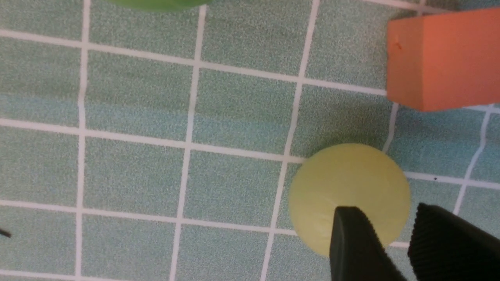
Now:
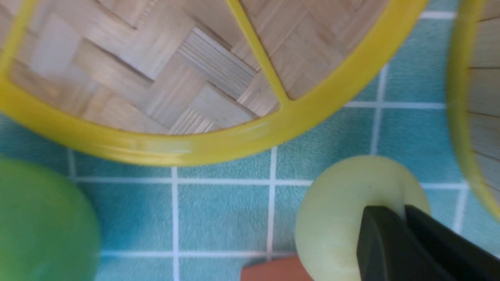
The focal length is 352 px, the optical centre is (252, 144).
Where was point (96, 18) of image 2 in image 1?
out of view
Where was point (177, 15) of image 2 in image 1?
out of view
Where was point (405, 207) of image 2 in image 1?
on the gripper
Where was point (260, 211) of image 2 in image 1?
out of view
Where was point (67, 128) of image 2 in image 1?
out of view
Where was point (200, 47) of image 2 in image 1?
out of view
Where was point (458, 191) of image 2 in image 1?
out of view
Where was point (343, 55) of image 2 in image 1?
out of view
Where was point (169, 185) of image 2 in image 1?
out of view
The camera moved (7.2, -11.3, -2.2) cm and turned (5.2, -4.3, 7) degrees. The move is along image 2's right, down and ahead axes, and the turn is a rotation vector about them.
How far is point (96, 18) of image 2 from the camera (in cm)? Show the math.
Same point in image 1: out of view, so can't triangulate
Depth ≈ 12.4 cm
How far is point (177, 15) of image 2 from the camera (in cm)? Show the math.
Same point in image 1: out of view, so can't triangulate
Depth ≈ 12.4 cm
